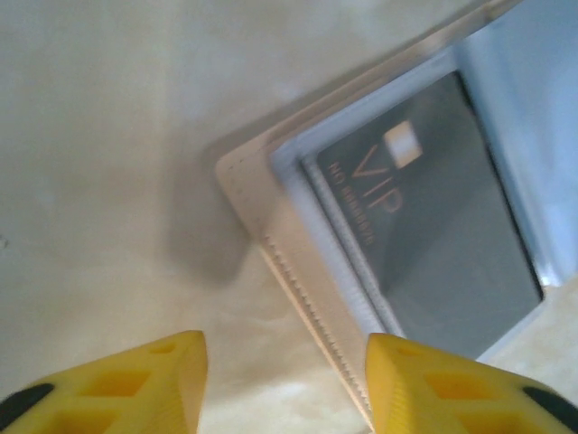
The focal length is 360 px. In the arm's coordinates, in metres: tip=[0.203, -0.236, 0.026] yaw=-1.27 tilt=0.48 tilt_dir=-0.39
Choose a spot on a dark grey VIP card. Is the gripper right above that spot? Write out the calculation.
Dark grey VIP card: pixel (424, 245)
Where the gripper would land: (269, 327)
Offset right in the image ≈ 0.049 m
Offset up in the image ≈ 0.025 m
Image right, in the arm's axes = (cos(yaw), sin(yaw)) = (cos(-1.27), sin(-1.27)) = (0.296, -0.955)
Image up, in the arm's axes = (-sin(yaw), cos(yaw)) = (0.955, 0.296)
Move = offset right · image right + offset up · image up = 0.049 · (0.296, -0.955) + 0.025 · (0.955, 0.296) = (0.038, -0.039) m
Goal = tip + move = (0.203, -0.236) + (0.038, -0.039) = (0.241, -0.275) m
Distance to move = √(0.038² + (-0.039)²) = 0.054 m
Lined up (within 0.02 m)? 0.054 ≥ 0.02, so no
